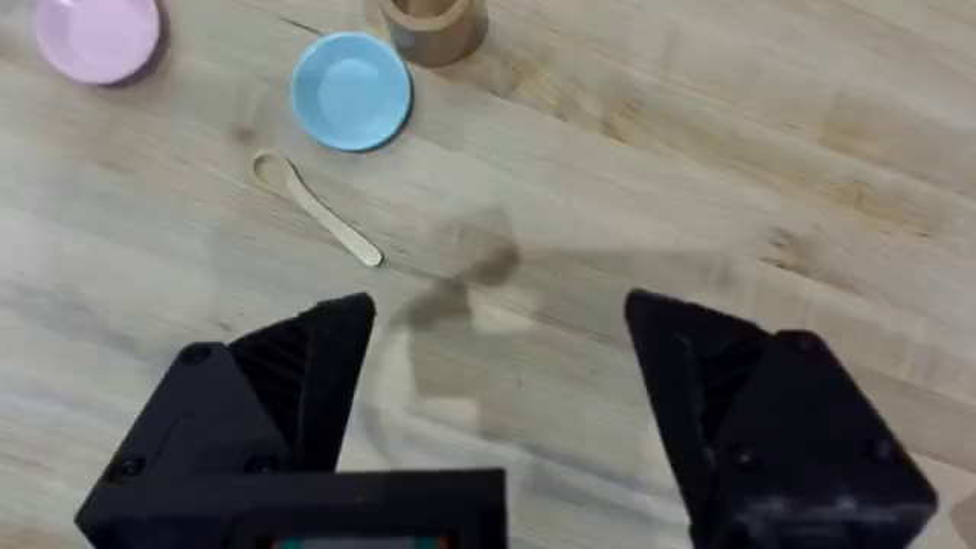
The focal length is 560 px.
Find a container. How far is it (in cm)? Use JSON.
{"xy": [435, 23], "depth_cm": 32.8}
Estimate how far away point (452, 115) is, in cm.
38.7
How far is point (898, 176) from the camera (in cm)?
39.8
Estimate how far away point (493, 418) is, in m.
0.386
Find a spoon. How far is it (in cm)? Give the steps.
Location: (316, 206)
Edges: (254, 155), (383, 258)
Size in the image = sqrt((383 - 254)^2 + (258 - 155)^2) = 165 px
Physical size ≈ 11.3 cm
Distance = focal length * physical size / size in the image = 560 * 11.3 / 165 = 38.4 cm
